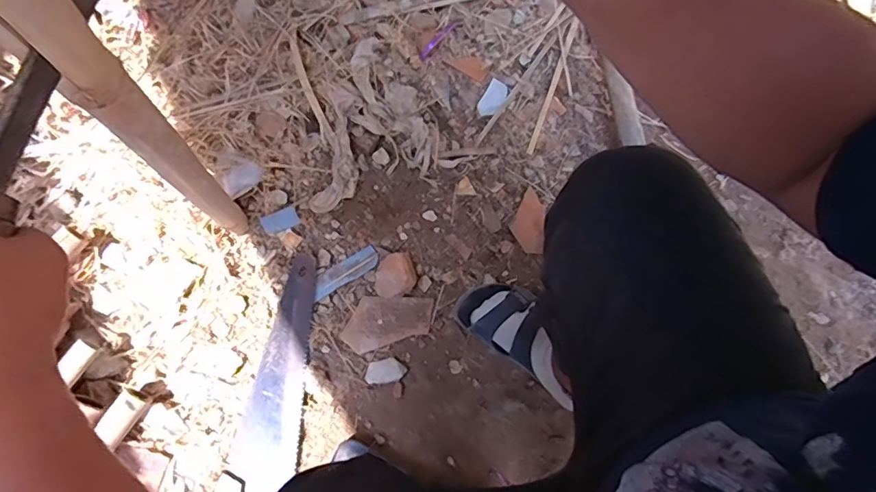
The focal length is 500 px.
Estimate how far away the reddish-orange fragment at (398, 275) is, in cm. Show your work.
Opposite edges: (395, 252), (395, 296)
Actual size: about 7.4 cm
Size in pixels = 296 - 252 = 44 px
Distance from the camera = focal length * actual size / size in pixels = 500 * 7.4 / 44 = 84.1 cm
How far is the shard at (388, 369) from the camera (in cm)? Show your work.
Opposite edges: (364, 377), (407, 369)
Actual size: about 7.1 cm
Size in pixels = sqrt((407 - 364)^2 + (377 - 369)^2) = 44 px
Distance from the camera = focal length * actual size / size in pixels = 500 * 7.1 / 44 = 80.7 cm
